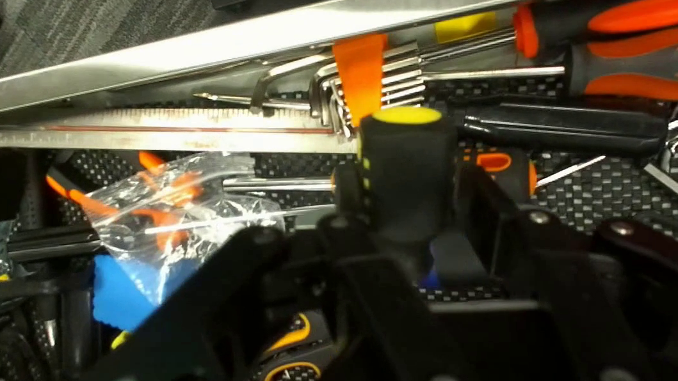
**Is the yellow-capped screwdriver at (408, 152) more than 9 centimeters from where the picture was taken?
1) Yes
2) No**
1

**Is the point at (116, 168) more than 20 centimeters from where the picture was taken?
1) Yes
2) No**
1

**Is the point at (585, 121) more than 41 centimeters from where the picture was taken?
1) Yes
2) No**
2

